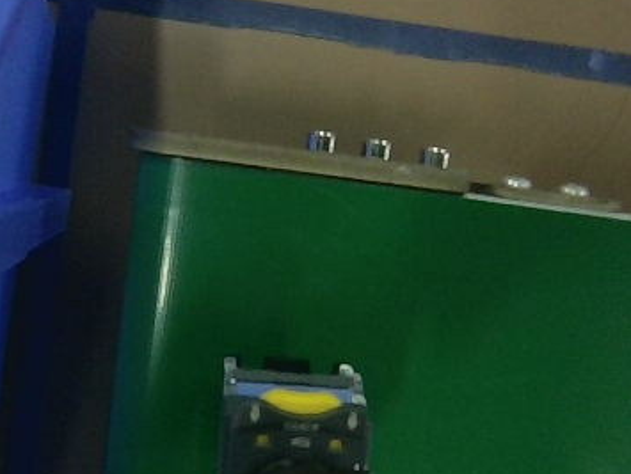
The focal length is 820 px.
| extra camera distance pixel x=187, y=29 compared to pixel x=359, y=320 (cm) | 5.5 |
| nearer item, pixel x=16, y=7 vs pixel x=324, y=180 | pixel x=16, y=7 |
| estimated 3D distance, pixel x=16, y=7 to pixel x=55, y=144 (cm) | 10.3 |
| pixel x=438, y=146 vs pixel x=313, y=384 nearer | pixel x=313, y=384 |
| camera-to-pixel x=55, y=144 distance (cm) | 25.5 |
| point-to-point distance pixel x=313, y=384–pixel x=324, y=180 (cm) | 5.0 |
